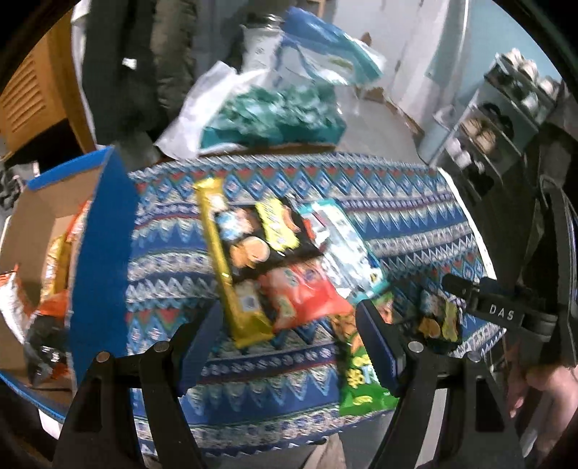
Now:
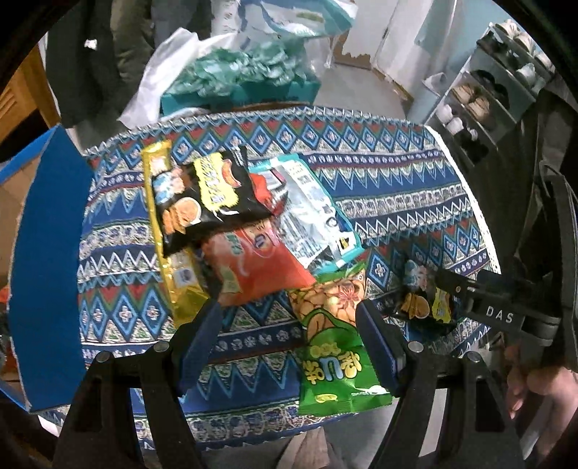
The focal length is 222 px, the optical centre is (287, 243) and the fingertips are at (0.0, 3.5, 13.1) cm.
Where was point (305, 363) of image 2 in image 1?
[347, 371]
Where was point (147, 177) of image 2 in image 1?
[205, 212]
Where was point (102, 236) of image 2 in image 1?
[159, 261]
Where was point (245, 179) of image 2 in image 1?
[301, 224]
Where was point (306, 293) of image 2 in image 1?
[347, 317]
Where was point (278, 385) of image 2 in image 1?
[322, 392]
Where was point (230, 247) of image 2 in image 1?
[287, 279]
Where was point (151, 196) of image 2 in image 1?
[214, 231]
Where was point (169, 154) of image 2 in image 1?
[223, 191]
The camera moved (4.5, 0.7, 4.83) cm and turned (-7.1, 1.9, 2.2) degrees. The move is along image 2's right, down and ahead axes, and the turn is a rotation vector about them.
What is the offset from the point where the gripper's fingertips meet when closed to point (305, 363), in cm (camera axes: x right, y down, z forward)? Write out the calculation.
In image 1: (347, 371)
Lens distortion: too large to triangulate
Estimated depth ≈ 15.6 cm
Right of the camera ≈ 1.4 cm
Down from the camera ≈ 9.5 cm
Offset = (right, down, depth) - fingertips = (1.4, 9.5, 15.6) - (0.0, 3.5, 13.1) = (1.4, 6.0, 2.5) cm
Would the fingertips close on that exact spot? no
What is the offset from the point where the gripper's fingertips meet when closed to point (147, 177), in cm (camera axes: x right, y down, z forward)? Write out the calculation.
In image 1: (205, 212)
Lens distortion: too large to triangulate
Estimated depth ≈ 20.2 cm
Right of the camera ≈ -15.6 cm
Down from the camera ≈ -7.3 cm
Offset = (right, down, depth) - fingertips = (-15.6, -7.3, 20.2) - (0.0, 3.5, 13.1) = (-15.6, -10.8, 7.1) cm
Would the fingertips close on that exact spot? no
